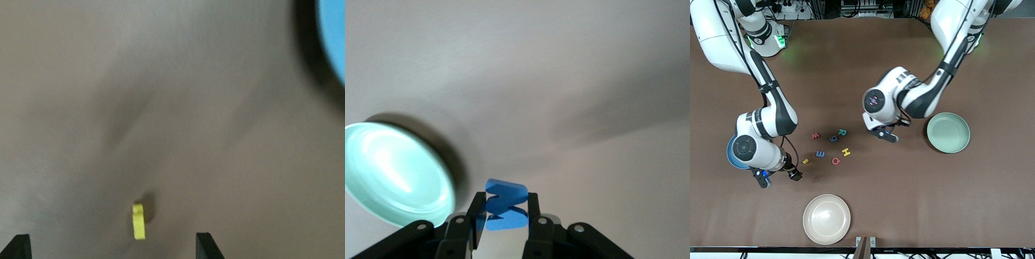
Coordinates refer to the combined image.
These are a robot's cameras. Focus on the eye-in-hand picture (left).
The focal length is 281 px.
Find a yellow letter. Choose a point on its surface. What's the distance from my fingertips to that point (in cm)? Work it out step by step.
Where the fingertips would meet: pixel (113, 237), depth ≈ 16.4 cm
Yellow letter: pixel (139, 221), depth ≈ 21.8 cm
Ahead = object depth − fingertip depth = 21.8 − 16.4 = 5.4 cm
Right of the fingertips ≈ 1.7 cm
Down from the fingertips ≈ 0.7 cm
Distance = √(ahead² + right² + down²) = √(5.4² + 1.7² + 0.7²) = 5.7 cm
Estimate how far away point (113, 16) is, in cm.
20.6
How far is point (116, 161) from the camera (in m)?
0.229
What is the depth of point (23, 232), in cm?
24.4
